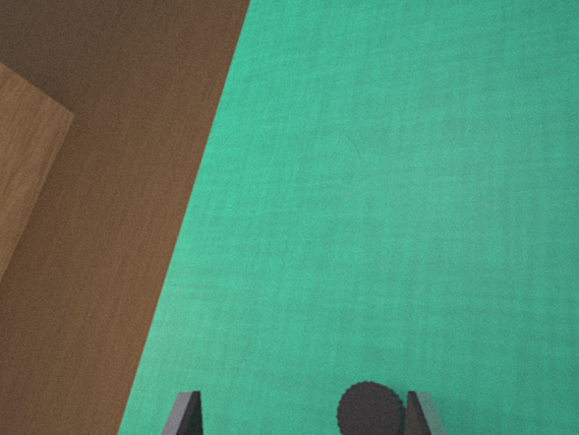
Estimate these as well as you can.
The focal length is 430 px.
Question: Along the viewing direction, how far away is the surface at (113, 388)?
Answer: 47.7 inches or so.

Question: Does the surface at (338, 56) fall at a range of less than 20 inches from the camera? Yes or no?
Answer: yes

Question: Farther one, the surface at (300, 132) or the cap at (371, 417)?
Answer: The surface at (300, 132) sits farther back.

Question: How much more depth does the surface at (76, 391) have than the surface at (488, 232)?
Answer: It's 41.9 inches deeper.

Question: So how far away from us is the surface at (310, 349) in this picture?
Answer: Approximately 9.0 inches.

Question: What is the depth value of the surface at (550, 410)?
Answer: Looks like 6.6 inches.

